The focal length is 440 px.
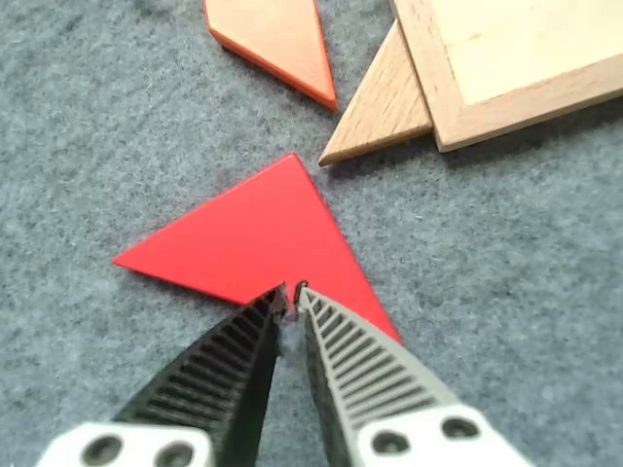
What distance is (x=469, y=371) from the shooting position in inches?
4.96

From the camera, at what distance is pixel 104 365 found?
0.477ft

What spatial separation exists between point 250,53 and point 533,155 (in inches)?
3.52

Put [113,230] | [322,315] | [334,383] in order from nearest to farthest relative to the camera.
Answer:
[334,383] → [322,315] → [113,230]

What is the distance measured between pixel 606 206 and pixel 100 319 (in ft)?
0.520

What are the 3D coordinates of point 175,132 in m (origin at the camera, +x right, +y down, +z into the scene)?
(-0.045, -0.034, 0.148)

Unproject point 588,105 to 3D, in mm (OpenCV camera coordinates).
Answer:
(75, -35, 119)

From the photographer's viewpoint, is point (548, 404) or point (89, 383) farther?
point (89, 383)

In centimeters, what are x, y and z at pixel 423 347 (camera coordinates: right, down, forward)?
(3.3, 3.3, 12.9)

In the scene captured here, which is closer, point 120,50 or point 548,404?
point 548,404

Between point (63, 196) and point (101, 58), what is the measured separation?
5.0cm

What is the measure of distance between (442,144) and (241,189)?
6.0 cm

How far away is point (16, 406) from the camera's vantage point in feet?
0.493

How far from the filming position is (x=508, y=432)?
0.403 ft

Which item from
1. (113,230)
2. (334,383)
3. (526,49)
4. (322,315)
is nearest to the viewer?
(334,383)

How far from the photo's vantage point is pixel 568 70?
0.411 ft

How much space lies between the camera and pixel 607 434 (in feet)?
0.390

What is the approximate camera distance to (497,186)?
0.129m

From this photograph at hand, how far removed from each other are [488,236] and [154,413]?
9.8 centimetres

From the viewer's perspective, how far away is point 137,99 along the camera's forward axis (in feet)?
0.495

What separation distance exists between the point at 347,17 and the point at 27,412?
0.169 m

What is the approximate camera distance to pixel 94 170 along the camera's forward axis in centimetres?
15.1

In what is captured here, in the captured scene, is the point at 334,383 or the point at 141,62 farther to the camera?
the point at 141,62
